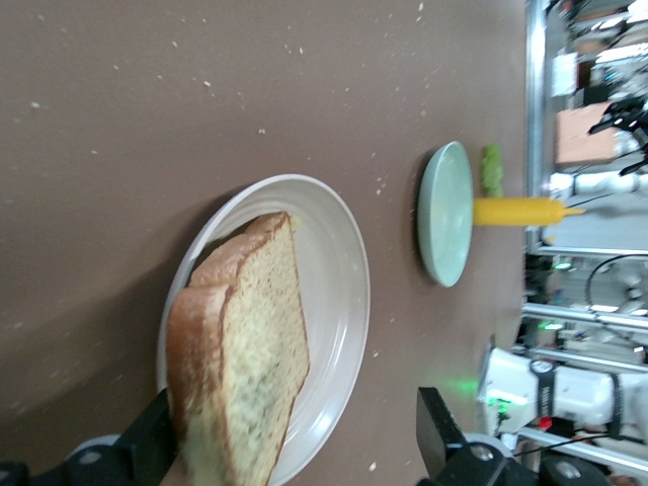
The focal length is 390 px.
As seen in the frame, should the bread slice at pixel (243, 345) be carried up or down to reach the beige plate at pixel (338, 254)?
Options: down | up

up

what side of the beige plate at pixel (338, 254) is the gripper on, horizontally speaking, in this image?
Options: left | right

left

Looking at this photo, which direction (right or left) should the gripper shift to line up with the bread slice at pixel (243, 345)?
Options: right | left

left

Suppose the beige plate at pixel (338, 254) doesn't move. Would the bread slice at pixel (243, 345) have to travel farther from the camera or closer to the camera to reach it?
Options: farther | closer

farther

